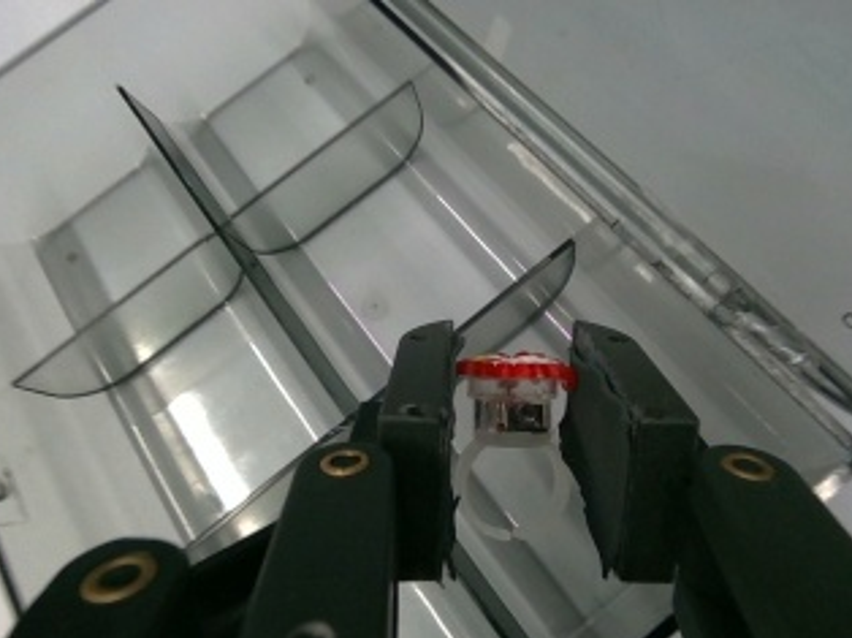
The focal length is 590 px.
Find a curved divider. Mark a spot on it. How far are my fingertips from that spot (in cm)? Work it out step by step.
Where the fingertips would meet: at (498, 360), depth ≈ 11.2 cm
Curved divider: at (166, 305), depth ≈ 15.0 cm
Forward = object depth - fingertip depth = 15.0 - 11.2 = 3.8 cm
Right of the fingertips ≈ -8.1 cm
Down from the fingertips ≈ -1.2 cm
Distance = √(forward² + right² + down²) = √(3.8² + (-8.1)² + (-1.2)²) = 9.0 cm
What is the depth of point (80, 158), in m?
0.170
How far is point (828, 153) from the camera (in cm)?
14.4
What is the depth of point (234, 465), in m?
0.147
